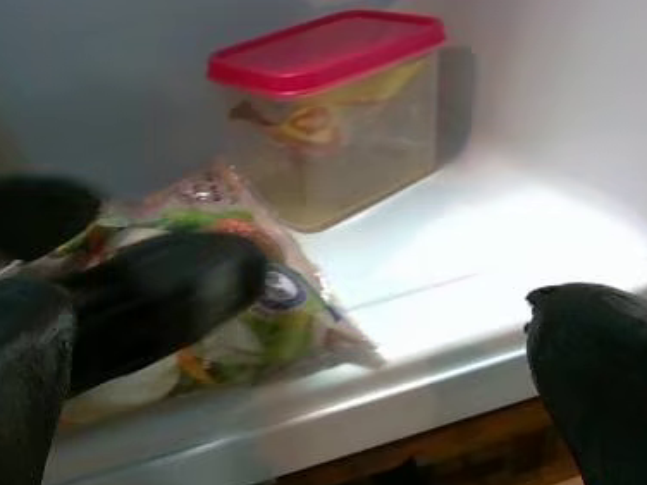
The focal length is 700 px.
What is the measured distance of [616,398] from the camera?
8.4 cm

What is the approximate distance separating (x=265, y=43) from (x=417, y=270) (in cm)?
13.7

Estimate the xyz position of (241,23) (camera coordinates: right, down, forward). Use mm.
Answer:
(-44, -115, 362)

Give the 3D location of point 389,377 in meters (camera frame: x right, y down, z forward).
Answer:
(0.021, 0.044, 0.230)

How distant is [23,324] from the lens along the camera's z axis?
7.5 centimetres

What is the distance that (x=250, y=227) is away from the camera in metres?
0.265

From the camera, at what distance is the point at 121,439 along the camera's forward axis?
0.205 metres

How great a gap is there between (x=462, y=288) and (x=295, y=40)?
0.147 meters

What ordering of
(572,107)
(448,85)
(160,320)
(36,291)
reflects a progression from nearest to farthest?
(36,291) < (160,320) < (572,107) < (448,85)

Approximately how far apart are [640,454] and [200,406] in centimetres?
15.4

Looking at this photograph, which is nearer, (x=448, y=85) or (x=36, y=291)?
(x=36, y=291)

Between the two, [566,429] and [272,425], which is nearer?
[566,429]

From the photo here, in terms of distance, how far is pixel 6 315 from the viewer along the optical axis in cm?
7.5

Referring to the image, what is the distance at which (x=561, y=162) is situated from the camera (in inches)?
10.80

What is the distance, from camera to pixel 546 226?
268 mm

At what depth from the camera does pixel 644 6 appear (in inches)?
8.50

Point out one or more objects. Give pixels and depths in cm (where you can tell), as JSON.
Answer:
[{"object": "clear salad bag", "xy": [283, 332]}, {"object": "fridge floor", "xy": [511, 246], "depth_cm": 26.2}]
